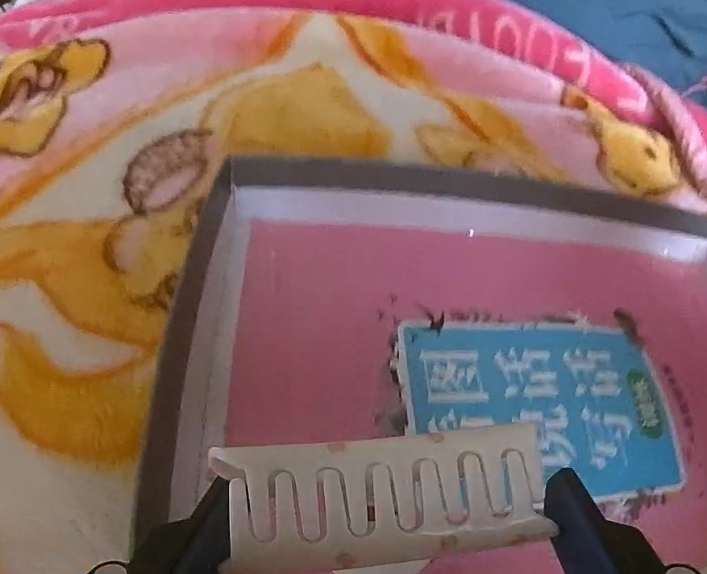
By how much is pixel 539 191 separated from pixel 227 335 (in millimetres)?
168

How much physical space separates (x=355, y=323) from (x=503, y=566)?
0.11 metres

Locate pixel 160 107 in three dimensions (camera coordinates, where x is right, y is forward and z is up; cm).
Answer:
(-13.7, 31.7, 13.0)

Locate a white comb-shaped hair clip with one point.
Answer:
(379, 499)

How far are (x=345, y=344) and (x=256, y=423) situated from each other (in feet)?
0.16

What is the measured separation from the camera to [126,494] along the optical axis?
0.491 ft

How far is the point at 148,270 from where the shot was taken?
0.22 meters

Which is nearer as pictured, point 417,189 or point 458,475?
point 458,475

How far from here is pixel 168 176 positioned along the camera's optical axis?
265 mm

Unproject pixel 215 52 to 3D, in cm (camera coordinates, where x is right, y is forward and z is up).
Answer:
(-11.7, 37.4, 19.9)

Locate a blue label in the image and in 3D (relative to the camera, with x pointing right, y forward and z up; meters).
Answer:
(540, 406), at (0.074, 0.183, -0.047)

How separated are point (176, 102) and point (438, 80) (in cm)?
19.7

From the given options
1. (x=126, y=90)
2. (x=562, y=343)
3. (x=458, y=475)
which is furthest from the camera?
(x=126, y=90)

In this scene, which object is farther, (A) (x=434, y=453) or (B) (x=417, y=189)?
(B) (x=417, y=189)

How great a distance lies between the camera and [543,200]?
245 mm

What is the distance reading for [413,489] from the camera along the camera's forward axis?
9.3cm

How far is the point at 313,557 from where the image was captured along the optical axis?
0.09 metres

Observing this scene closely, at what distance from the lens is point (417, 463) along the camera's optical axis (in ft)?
0.32

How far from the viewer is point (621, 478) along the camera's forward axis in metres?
0.17

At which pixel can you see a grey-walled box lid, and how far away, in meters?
[201,326], 0.178 meters
